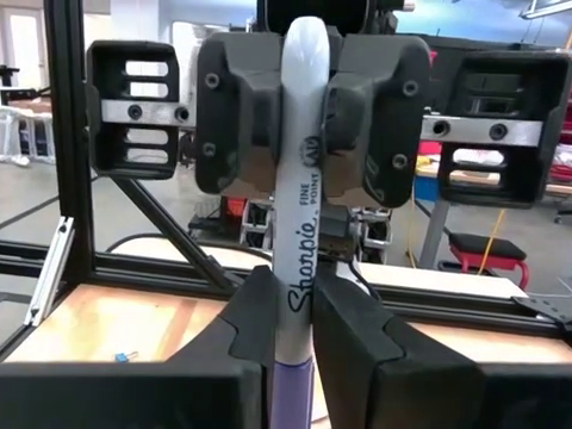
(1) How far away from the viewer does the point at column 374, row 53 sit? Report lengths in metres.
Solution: 0.14 m.
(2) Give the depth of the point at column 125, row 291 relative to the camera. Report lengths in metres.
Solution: It's roughly 0.55 m from the lens.
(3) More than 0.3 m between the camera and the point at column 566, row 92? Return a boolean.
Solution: false
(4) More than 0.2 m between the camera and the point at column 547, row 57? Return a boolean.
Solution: false
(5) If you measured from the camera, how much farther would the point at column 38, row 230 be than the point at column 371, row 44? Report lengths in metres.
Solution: That's about 2.38 m.
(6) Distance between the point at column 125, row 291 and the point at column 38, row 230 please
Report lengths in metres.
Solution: 2.46 m
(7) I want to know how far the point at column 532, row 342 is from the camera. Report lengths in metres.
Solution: I'd say 0.57 m.
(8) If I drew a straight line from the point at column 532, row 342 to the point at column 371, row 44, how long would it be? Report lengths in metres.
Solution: 0.58 m or so.
